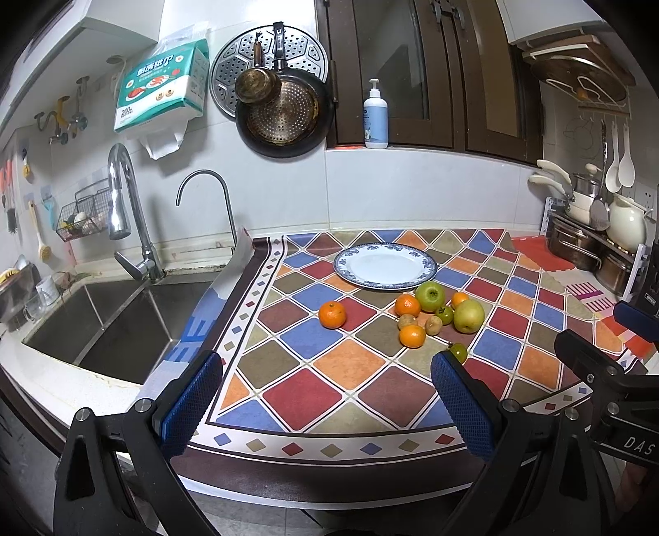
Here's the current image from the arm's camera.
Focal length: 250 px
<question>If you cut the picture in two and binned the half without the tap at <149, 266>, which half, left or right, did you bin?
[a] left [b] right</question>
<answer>b</answer>
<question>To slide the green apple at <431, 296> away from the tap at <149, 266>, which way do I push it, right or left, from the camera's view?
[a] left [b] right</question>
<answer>b</answer>
